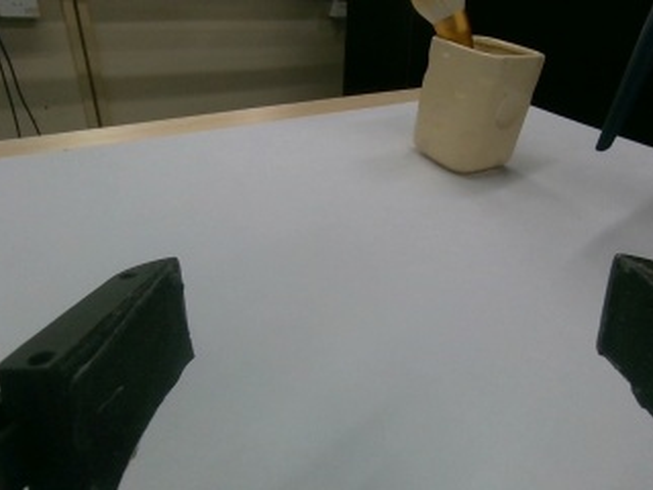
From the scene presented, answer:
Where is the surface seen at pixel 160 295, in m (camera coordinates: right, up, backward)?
(-0.030, -0.009, -0.082)

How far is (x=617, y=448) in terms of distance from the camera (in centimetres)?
18.7

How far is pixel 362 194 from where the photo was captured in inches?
14.21

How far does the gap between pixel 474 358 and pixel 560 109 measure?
0.832m

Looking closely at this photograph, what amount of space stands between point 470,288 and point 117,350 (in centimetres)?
23.7

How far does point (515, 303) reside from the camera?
0.263 meters

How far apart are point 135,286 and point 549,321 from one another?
24.2 cm

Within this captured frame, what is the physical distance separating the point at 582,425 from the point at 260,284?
0.583 ft

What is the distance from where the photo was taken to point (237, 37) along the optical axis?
4.944 feet

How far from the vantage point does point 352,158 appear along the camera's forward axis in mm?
421

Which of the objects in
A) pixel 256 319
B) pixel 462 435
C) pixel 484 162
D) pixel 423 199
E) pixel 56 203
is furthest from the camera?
pixel 484 162

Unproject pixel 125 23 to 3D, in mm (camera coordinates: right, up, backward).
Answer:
(-582, 643, -1309)

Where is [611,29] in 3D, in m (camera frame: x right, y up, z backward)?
(0.509, 0.386, -0.761)

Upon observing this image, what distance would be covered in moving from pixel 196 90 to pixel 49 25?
17.19 inches

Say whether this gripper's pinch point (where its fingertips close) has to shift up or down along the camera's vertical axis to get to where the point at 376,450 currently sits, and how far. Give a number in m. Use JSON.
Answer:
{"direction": "down", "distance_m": 0.076}

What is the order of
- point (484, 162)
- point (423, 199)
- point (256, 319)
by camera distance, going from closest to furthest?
point (256, 319)
point (423, 199)
point (484, 162)

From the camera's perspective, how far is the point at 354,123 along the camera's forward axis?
501 mm

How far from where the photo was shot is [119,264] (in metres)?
0.262

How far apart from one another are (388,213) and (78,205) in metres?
0.219

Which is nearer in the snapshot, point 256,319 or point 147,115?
point 256,319

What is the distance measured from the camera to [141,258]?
0.880 feet

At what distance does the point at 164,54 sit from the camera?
4.614ft

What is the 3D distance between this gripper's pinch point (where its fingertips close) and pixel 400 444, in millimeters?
103

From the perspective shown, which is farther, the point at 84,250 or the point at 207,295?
the point at 84,250

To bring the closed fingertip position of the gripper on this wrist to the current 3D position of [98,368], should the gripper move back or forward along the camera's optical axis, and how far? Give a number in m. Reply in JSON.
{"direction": "back", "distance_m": 0.049}

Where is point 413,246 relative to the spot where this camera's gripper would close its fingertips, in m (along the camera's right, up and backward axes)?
(0.045, 0.007, -0.192)

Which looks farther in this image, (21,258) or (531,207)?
(531,207)
